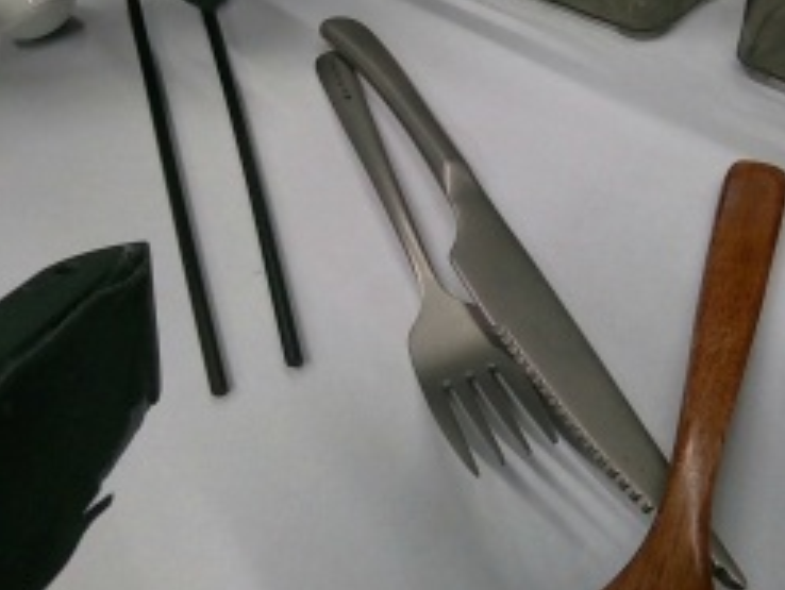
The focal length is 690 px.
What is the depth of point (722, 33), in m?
0.238
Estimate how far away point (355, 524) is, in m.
0.151
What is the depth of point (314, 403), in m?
0.174
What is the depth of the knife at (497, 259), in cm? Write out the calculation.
Real size: about 1.9 cm
Opposite edges: (464, 282), (520, 244)
Apparent size = sqrt((520 - 464)^2 + (282 - 244)^2) = 68 px
Distance from the camera = focal length * real size / apparent size = 690 * 1.9 / 68 = 19.3 cm
